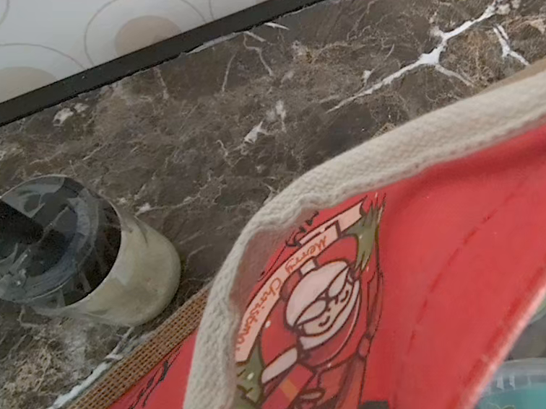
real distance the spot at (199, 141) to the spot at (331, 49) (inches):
5.2
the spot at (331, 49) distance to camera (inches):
16.3
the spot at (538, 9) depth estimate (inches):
15.0
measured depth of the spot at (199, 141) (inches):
16.3
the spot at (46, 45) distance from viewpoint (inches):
17.8
